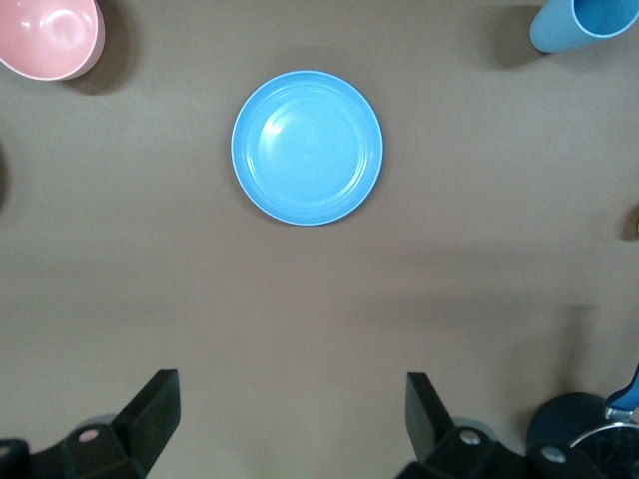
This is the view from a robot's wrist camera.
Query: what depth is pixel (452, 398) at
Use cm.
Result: 59.9 cm
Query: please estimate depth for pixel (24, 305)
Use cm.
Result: 56.1 cm
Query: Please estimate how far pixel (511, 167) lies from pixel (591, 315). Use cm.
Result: 26.2 cm
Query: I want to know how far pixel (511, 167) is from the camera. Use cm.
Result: 53.4 cm
